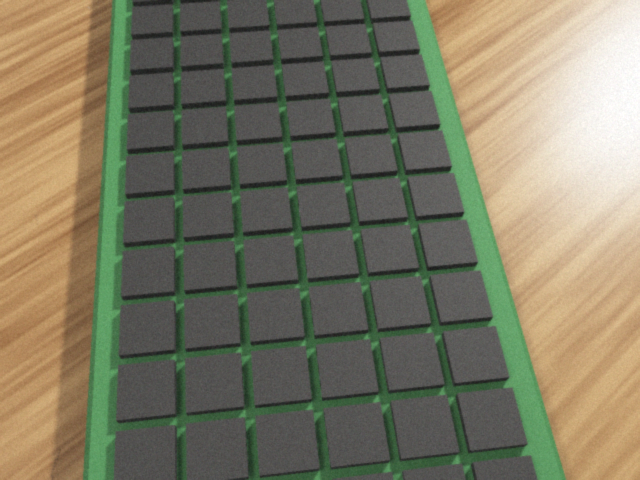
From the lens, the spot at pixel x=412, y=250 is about 21.3 centimetres away.
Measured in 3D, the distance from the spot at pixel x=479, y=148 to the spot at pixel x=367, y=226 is 6.5 centimetres.
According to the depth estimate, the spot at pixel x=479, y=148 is 25.7 centimetres from the camera.
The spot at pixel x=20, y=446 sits 19.7 centimetres from the camera.
